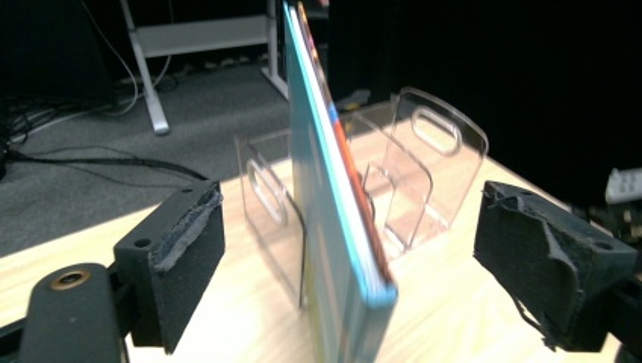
(1) farther from camera: the spot at pixel 38,74 than the spot at pixel 352,121? (yes/no)
Solution: yes
(2) Along the optical axis, what's the offset from the spot at pixel 264,201 to the spot at pixel 41,144? Tell me briefly.
Solution: 1137 millimeters farther.
(3) Depth estimate for the spot at pixel 253,241, please. Tell me briefly.
Solution: Roughly 412 millimeters from the viewpoint.
(4) How far is it from the spot at pixel 352,121 over to the spot at pixel 253,241? Tell me briefly.
Solution: My estimate is 195 millimeters.
(5) Straight-line distance, the spot at pixel 38,74 to the spot at pixel 41,144? Tell me briefly.
Solution: My estimate is 313 millimeters.
(6) quick q: the spot at pixel 297,286 under 170 millimeters from the cam? (yes/no)
Solution: no
(7) How far does the spot at pixel 297,286 sit from the spot at pixel 264,201? Tell me briefly.
Solution: I'd say 105 millimeters.
(8) What is the depth value of the spot at pixel 438,301? Tell me briefly.
Solution: It's about 367 millimeters away.
